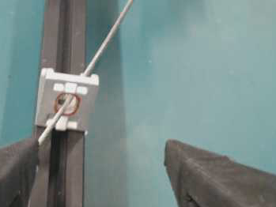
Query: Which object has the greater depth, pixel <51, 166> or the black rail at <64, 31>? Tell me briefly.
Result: I think the black rail at <64, 31>.
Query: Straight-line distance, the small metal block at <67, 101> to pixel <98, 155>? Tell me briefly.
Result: Best guess: 6.1 cm.
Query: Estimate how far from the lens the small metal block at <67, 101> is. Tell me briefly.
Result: 18.5 cm.
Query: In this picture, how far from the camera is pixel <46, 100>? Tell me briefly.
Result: Around 18.3 cm.
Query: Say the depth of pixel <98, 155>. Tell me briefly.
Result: 24.0 cm, roughly.
